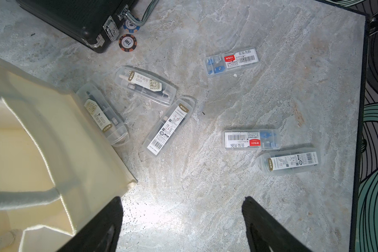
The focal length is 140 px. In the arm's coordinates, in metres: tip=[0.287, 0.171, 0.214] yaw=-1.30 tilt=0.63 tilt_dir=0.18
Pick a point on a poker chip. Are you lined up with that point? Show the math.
Poker chip: at (127, 41)
Spot straight below the gripper: (173, 166)
Gap right in the image: about -0.109 m
Gap up in the image: about 0.265 m
Image right, in the arm's axes = (cos(yaw), sin(yaw)) = (cos(-1.30), sin(-1.30)) = (0.267, -0.964)
Image up, in the arm's axes = (-sin(yaw), cos(yaw)) = (0.964, 0.267)
Move = gap right * image right + gap up * image up = -0.109 * (0.267, -0.964) + 0.265 * (0.964, 0.267) = (0.226, 0.176) m
New position = tip + move = (0.287, 0.171) + (0.226, 0.176) = (0.513, 0.347) m
Distance to move = sqrt(0.226^2 + 0.176^2) = 0.286 m
Lined up (within 0.02 m)? 0.286 >= 0.02, so no
